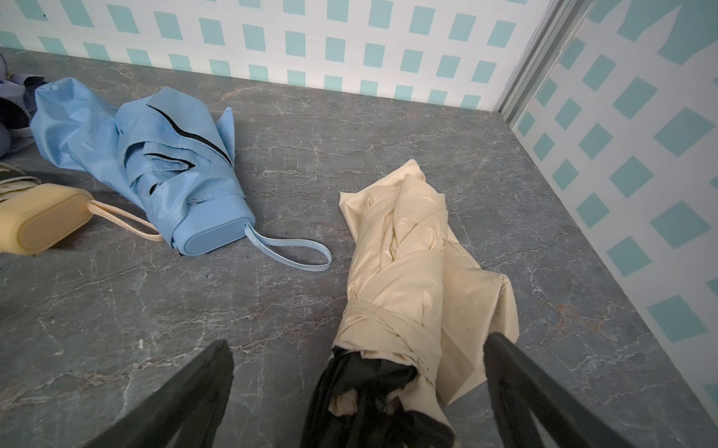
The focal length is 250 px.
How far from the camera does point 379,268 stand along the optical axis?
14.9 centimetres

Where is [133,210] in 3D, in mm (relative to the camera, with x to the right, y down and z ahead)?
(-186, -6, 213)

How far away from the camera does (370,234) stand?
0.546ft

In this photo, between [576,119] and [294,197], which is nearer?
[294,197]

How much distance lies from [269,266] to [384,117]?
26.1 centimetres

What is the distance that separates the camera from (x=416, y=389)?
112mm

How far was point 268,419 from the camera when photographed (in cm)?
13.8

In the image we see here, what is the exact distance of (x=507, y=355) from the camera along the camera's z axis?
77 mm

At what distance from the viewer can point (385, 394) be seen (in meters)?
0.11

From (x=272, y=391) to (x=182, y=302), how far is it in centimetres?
8.5

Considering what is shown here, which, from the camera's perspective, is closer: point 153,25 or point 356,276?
point 356,276

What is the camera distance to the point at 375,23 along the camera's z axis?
370mm

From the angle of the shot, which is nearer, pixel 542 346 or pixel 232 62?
pixel 542 346

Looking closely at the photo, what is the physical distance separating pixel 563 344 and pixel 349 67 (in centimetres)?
42.3

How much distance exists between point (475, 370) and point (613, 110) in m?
0.32

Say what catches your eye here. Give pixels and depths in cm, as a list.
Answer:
- beige umbrella (408, 272): 14.6 cm

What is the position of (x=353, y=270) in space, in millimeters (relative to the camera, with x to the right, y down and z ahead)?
(0, 31, 154)

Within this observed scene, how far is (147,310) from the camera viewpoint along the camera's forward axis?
165 millimetres
